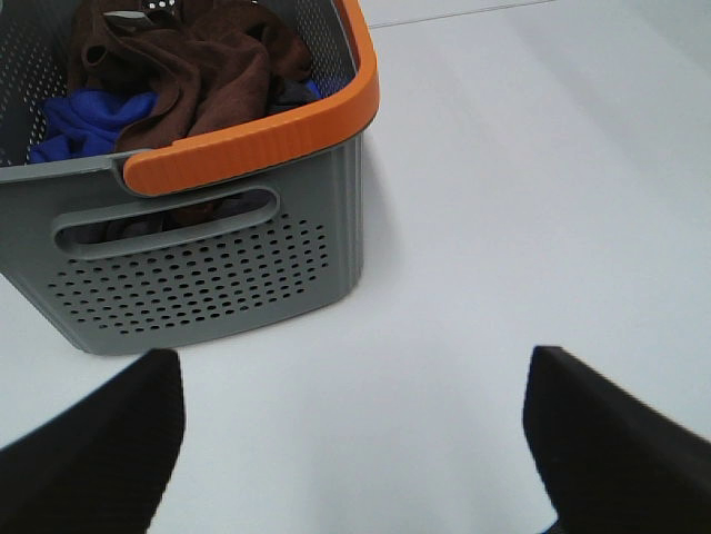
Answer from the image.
Prompt: is the towel at pixel (200,67) more distant from the lens than the grey basket at pixel (222,277)
Options: No | Yes
Response: Yes

Prompt: How far apart are the grey basket at pixel (222,277) and the blue cloth at pixel (89,122) in real space, point to point?
Options: 20.2 cm | 60.4 cm | 34.9 cm
Response: 20.2 cm

Prompt: How far is the blue cloth at pixel (89,122) from me, looking through this camera?
Options: 142.7 cm | 45.0 cm | 80.2 cm
Response: 45.0 cm

Prompt: Depth estimate for the point at (189,96), please.
Options: 43.8 cm | 20.4 cm
Response: 43.8 cm

Prompt: Which is further off, the point at (107,418) or the point at (446,282)?
Options: the point at (446,282) | the point at (107,418)
Response: the point at (446,282)

